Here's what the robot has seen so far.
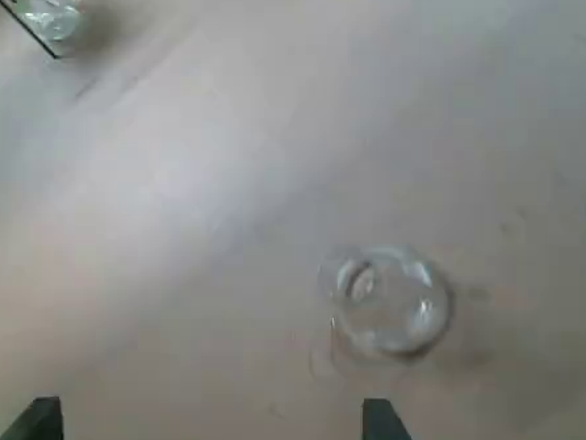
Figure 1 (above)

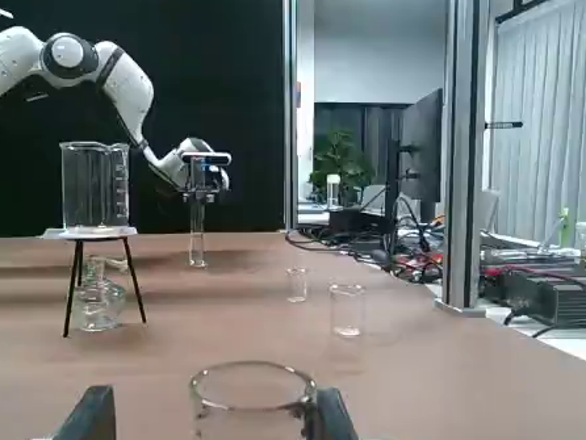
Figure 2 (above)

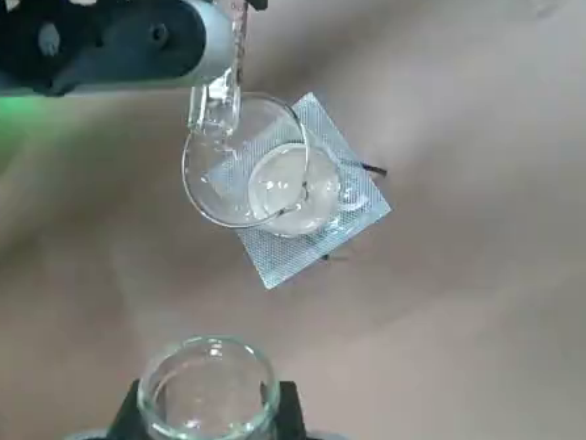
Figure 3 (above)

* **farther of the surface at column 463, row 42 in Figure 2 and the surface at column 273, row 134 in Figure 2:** The surface at column 273, row 134 in Figure 2
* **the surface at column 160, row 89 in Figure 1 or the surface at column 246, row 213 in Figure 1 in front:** The surface at column 246, row 213 in Figure 1
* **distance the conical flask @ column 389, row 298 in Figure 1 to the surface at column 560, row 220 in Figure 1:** 145 mm
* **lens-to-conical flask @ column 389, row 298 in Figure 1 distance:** 443 mm
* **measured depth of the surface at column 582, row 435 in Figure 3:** 476 mm
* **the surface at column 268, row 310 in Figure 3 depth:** 583 mm
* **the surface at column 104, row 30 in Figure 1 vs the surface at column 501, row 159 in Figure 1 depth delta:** 208 mm
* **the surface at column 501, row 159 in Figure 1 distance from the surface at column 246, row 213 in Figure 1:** 235 mm
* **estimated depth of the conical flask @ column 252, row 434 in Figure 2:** 140 mm
